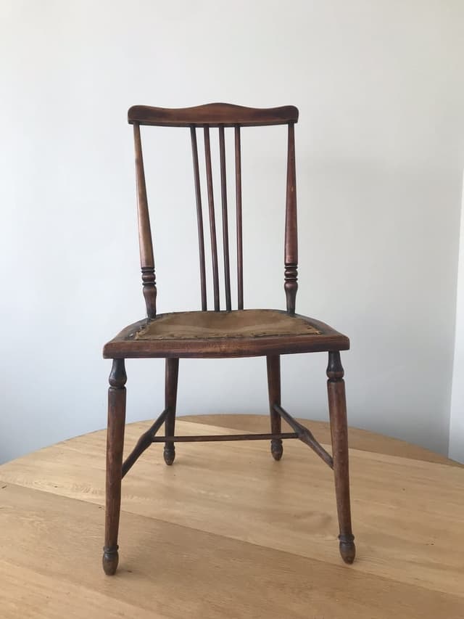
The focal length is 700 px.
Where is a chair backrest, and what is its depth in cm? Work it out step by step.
Pixel: (219, 122)
Opposite edges: (209, 104), (226, 309)
Size in the image = √((226 − 209)² + (309 − 104)²) = 206 px
Real size ≈ 41.8 cm
Distance = focal length × real size / size in the image = 700 × 41.8 / 206 = 142.0 cm
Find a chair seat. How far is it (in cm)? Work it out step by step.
Pixel: (225, 335)
Opposite edges: (105, 346), (344, 335)
Size in the image = √((344 − 105)² + (346 − 335)²) = 239 px
Real size ≈ 38.5 cm
Distance = focal length × real size / size in the image = 700 × 38.5 / 239 = 112.8 cm
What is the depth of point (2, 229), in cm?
183.0
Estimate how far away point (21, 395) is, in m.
1.92
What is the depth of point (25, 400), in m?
1.92
